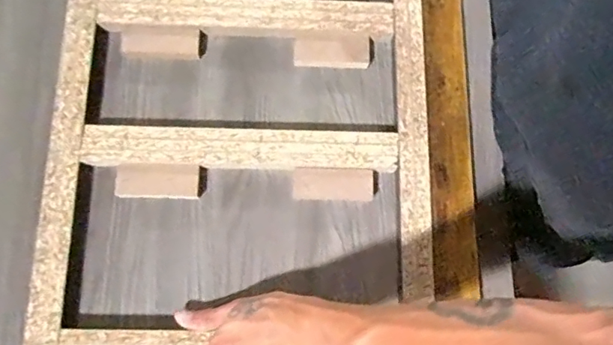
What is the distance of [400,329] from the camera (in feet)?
1.141

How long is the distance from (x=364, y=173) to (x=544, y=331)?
0.253 metres

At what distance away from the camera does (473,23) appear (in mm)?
549

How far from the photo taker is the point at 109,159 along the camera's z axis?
1.604ft

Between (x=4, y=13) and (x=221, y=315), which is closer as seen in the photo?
(x=221, y=315)

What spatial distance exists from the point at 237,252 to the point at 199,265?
39 mm

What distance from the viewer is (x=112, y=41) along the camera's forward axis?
1.724ft

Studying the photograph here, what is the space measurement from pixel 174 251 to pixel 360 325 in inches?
8.35

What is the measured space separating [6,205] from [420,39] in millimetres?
462

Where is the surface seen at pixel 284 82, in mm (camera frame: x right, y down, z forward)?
(-24, -97, 544)

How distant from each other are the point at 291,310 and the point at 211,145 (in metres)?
0.177

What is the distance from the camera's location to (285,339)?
1.387 feet

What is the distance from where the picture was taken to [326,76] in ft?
1.792

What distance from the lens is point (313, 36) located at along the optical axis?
0.538 metres

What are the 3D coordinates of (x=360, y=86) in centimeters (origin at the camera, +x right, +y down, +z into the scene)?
(5.8, -9.3, 54.6)

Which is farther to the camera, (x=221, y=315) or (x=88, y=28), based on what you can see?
(x=88, y=28)

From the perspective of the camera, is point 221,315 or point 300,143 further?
point 300,143

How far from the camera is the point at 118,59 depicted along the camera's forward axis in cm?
52.8

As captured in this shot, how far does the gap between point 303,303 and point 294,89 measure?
230 mm

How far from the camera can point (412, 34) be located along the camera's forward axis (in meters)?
0.541

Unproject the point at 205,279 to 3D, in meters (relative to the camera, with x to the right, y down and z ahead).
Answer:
(-0.098, 0.104, 0.490)
